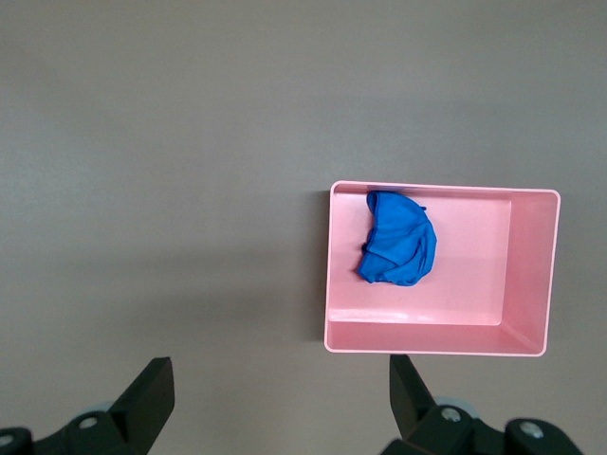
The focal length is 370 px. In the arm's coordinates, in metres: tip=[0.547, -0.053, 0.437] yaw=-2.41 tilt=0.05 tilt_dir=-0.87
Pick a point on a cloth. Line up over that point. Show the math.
Cloth: pixel (399, 250)
Spot straight below the gripper: (296, 246)
Offset right in the picture ≈ 0.161 m
Offset up in the picture ≈ -0.003 m
Picture right, in the arm's axes = (cos(yaw), sin(yaw)) = (cos(-2.41), sin(-2.41)) = (-0.744, -0.668)
Picture up, in the arm's axes = (-sin(yaw), cos(yaw)) = (0.668, -0.744)
Move = offset right · picture right + offset up · picture up = 0.161 · (-0.744, -0.668) + (-0.003) · (0.668, -0.744) = (-0.122, -0.105) m
New position = tip + move = (0.547, -0.053) + (-0.122, -0.105) = (0.425, -0.158) m
Length of the move = √((-0.122)² + (-0.105)²) = 0.161 m
Lined up to begin with (within 0.02 m)? 0.161 ≥ 0.02, so no
